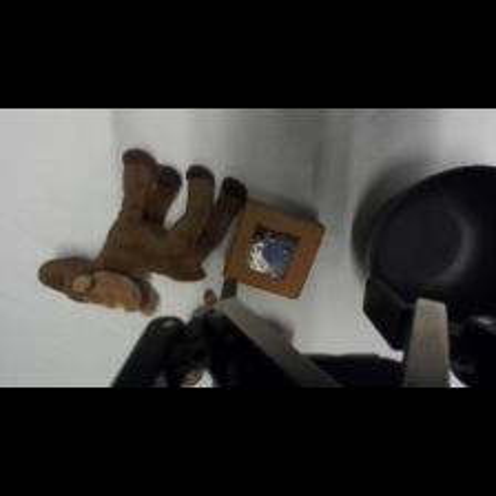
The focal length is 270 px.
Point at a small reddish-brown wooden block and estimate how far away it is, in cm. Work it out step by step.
Position in the image: (255, 213)
Endpoints: (261, 289), (287, 213)
Span in the image = √((287 - 261)² + (289 - 213)²) = 80 px
Physical span ≈ 9.0 cm
Distance from the camera = focal length × physical span / span in the image = 270 × 9.0 / 80 = 30.4 cm
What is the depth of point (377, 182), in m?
0.315
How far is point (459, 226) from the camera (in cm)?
32.2
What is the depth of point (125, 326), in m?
0.359
